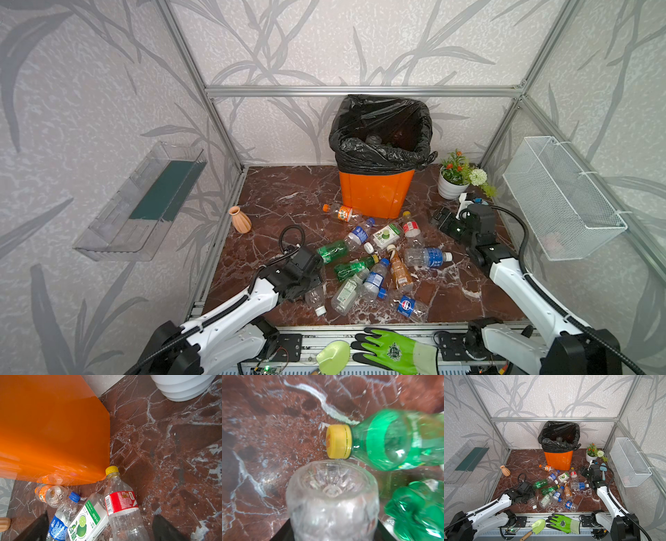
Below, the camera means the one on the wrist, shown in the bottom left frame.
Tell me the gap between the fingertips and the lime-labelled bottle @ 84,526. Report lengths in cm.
About 19.9 cm.
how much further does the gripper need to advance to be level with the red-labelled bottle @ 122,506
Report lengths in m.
About 0.083 m.
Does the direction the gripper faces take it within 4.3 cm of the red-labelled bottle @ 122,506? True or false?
False.
